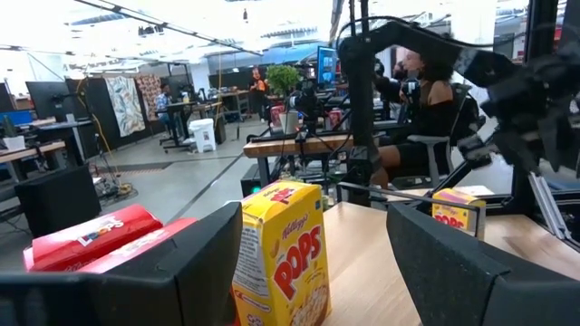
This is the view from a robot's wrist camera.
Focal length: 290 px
Determine the lateral and vertical displacement of the end effector required to align it with the yellow box at pixel 282,263 in the end effector's frame. In millimetres, please. Use a full sentence.
Answer:
The move is 17 mm to the left and 75 mm down.
Up or down relative to the camera picture to get the arm pointing at the red box at pixel 101,239? Use a full sentence.
Answer:
Go down to aim at the red box at pixel 101,239.
Do we move right or left to line up with the red box at pixel 101,239? Tell me briefly.
Answer:
My answer: left.
If we only count the gripper's forward direction, how far is the yellow box at pixel 282,263 from the fingertips (millimetres)? Tell me briefly.
Answer:
About 67 mm along the axis.
In the direction the gripper is pointing, how far off is the red box at pixel 101,239 (millimetres)? Tell me briefly.
Answer:
57 mm in the pointing direction.
